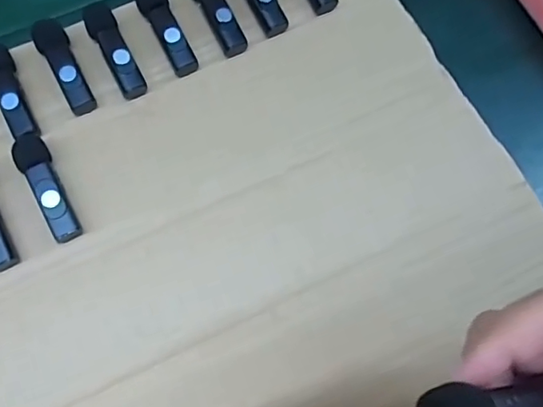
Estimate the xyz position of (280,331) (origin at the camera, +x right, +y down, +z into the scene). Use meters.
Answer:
(0.004, 0.068, 0.287)

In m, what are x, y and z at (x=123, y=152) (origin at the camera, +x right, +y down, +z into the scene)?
(-0.089, -0.030, 0.305)

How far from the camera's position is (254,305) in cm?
28.9

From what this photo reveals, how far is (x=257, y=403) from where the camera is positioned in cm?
27.4

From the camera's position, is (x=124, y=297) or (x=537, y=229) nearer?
(x=124, y=297)

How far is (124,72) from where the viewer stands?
307mm

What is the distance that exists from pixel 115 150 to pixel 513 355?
22.5cm

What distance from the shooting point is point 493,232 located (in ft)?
1.03

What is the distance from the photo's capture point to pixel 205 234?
0.29m

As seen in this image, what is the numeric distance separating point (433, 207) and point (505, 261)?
0.05 metres

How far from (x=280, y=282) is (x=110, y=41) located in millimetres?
176

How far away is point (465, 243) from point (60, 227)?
0.740 ft

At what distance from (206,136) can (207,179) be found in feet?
0.09

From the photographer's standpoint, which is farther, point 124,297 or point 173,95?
point 173,95

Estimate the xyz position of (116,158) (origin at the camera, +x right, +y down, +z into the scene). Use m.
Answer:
(-0.093, -0.027, 0.303)

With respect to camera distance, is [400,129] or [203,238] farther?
[400,129]

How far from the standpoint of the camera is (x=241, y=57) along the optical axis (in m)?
0.33

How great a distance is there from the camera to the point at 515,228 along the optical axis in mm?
317

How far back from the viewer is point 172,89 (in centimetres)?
32.0

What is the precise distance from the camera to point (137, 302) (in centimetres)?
27.7

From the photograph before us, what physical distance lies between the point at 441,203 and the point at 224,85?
14.6 centimetres
